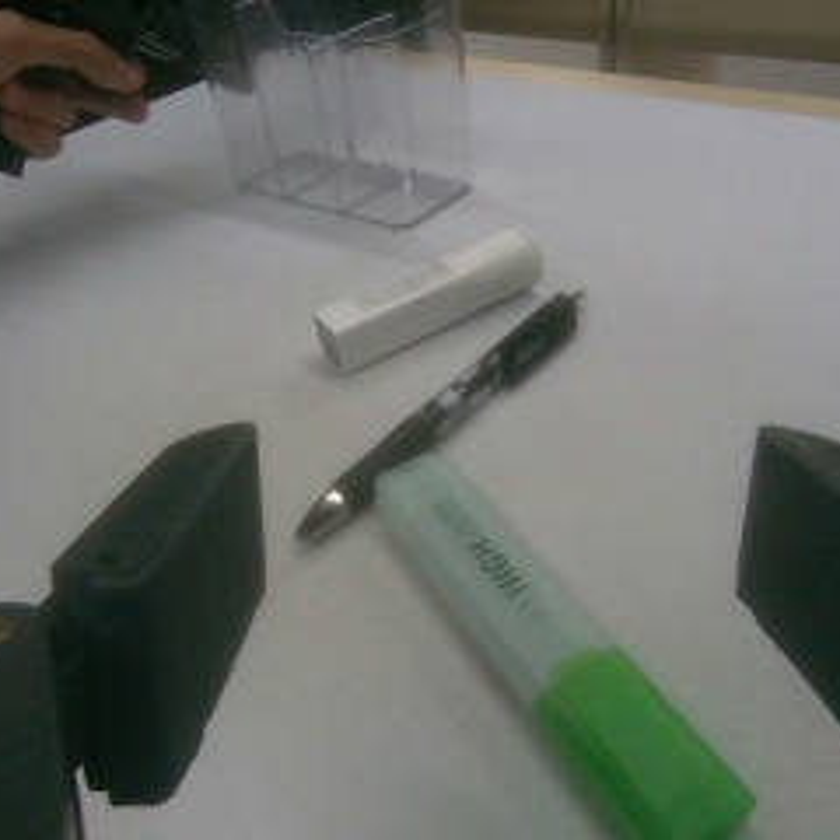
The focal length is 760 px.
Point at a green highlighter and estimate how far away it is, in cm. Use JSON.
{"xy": [673, 796], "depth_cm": 13.9}
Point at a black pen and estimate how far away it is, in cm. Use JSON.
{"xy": [544, 330], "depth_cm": 27.2}
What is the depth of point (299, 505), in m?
0.23
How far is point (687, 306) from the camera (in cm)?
28.9
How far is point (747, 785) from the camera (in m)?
0.14
